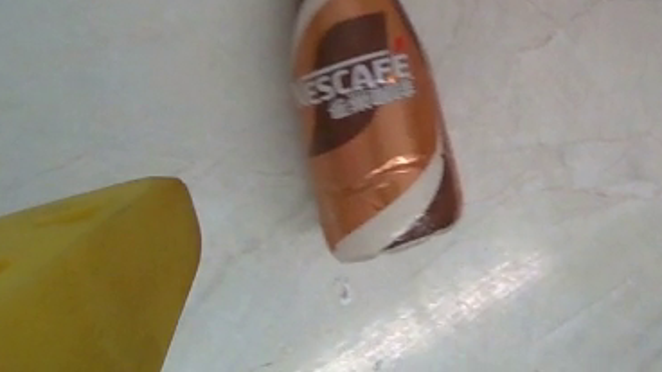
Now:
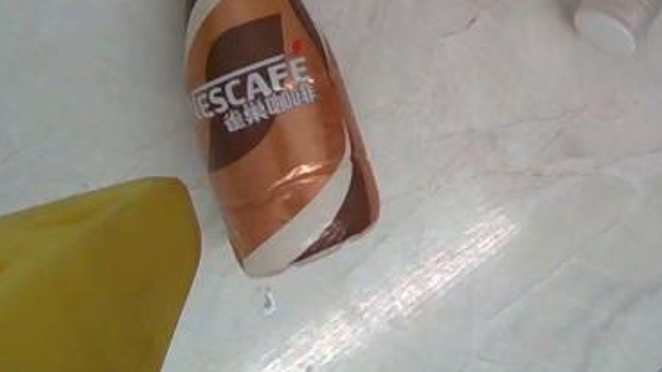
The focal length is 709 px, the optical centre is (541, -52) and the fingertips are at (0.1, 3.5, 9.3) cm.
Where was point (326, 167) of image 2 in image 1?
[420, 160]
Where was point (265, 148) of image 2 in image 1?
[365, 137]
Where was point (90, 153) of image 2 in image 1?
[198, 131]
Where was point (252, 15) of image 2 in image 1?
[359, 11]
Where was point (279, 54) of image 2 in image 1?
[383, 49]
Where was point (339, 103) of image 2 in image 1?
[432, 101]
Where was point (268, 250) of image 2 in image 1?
[361, 236]
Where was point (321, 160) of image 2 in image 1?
[416, 153]
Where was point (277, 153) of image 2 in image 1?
[377, 143]
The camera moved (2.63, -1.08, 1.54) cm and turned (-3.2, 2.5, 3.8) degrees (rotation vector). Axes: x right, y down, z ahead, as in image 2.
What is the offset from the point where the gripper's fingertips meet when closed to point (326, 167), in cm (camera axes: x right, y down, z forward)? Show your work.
Match in image 1: (420, 160)
Lens distortion: small
With the camera's turn undone = (420, 160) rotated by (3.2, -2.5, -3.8) degrees = (403, 128)
Disparity in x = 403 - 326 = 77 px
Pixels from centre = 403 - 541 = -138 px
Depth = (focal length * move right - pixels from centre * move ahead) / disparity = (709 * 2.63 - (-138) * 1.54) / 77 = (1864.67 - (-212.52)) / 77 = 2077.19 / 77 = 27.0 cm
Right of the camera = (x - centre x) * depth / focal length = (326 - 541) * 27.0 / 709 = -8.2 cm
Down from the camera = (y - centre y) * depth / focal length = (167 - (-52)) * 27.0 / 709 = 8.3 cm
Offset = (right, down, depth) - fingertips = (-8.2, 8.3, 27.0) - (0.1, 3.5, 9.3) = (-8.3, 4.8, 17.7) cm
Between the fingers? no
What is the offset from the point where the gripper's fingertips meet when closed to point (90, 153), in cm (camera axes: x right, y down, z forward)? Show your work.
Match in image 1: (198, 131)
Lens distortion: small
With the camera's turn undone = (198, 131) rotated by (3.2, -2.5, -3.8) degrees = (176, 116)
Disparity in x = 176 - 90 = 86 px
Pixels from centre = 176 - 541 = -365 px
Depth = (focal length * move right - pixels from centre * move ahead) / disparity = (709 * 2.63 - (-365) * 1.54) / 86 = (1864.67 - (-562.1)) / 86 = 2426.77 / 86 = 28.2 cm
Right of the camera ≈ -18.2 cm
Down from the camera ≈ 8.3 cm
Offset = (right, down, depth) - fingertips = (-18.2, 8.3, 28.2) - (0.1, 3.5, 9.3) = (-18.3, 4.8, 18.9) cm
Between the fingers? no
